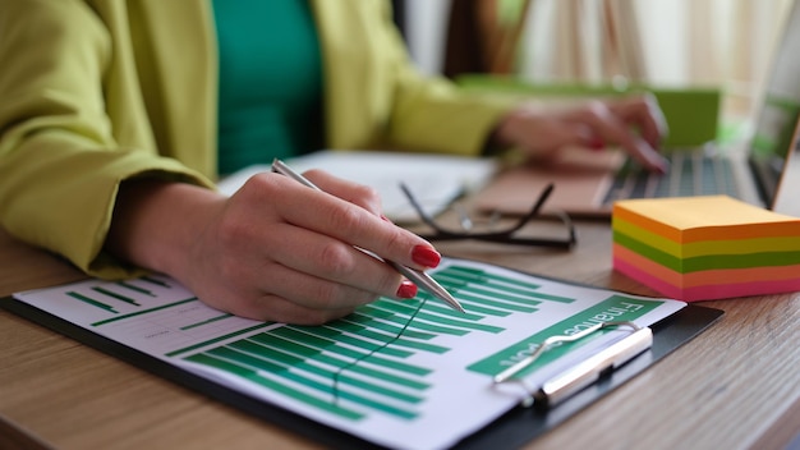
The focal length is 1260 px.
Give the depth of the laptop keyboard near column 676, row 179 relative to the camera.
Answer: approx. 1.092 m
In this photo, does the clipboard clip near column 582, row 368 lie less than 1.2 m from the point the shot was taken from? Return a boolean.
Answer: true
